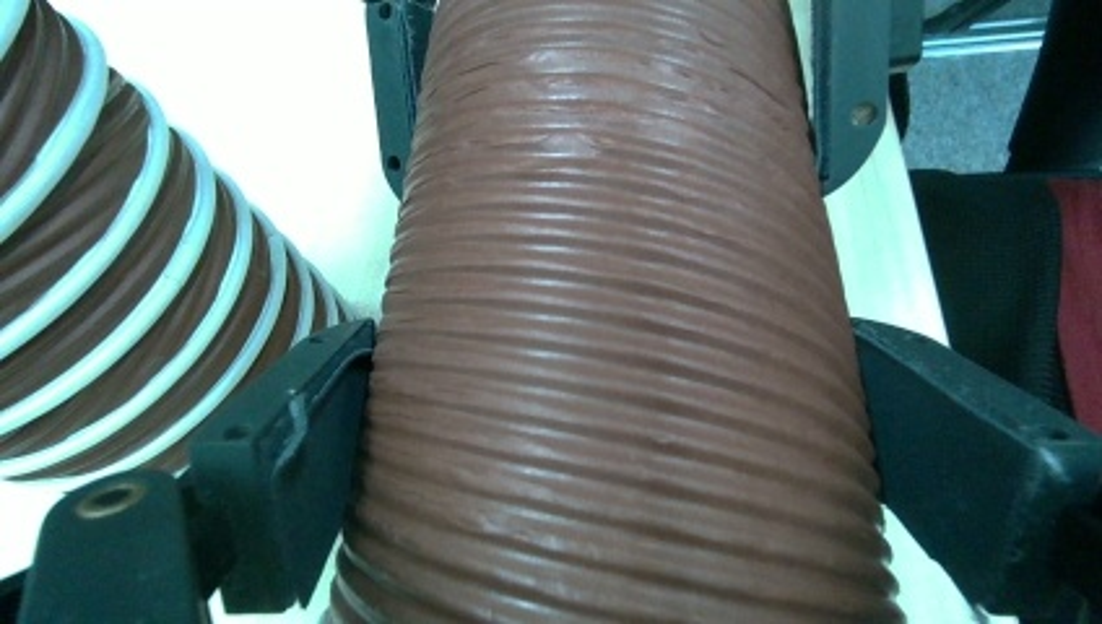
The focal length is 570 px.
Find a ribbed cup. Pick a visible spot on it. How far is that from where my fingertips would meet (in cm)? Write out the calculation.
Where the fingertips would meet: pixel (599, 349), depth: about 11.4 cm
Ribbed cup: pixel (625, 323), depth: about 6.0 cm
Forward = object depth - fingertip depth = 6.0 - 11.4 = -5.4 cm
Right of the fingertips: about -0.2 cm
Down from the fingertips: about -0.6 cm
Distance = sqrt(forward^2 + right^2 + down^2) = sqrt((-5.4)^2 + (-0.2)^2 + (-0.6)^2) = 5.4 cm
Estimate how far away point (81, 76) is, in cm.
10.1
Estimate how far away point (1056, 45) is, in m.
0.32
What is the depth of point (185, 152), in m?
0.13
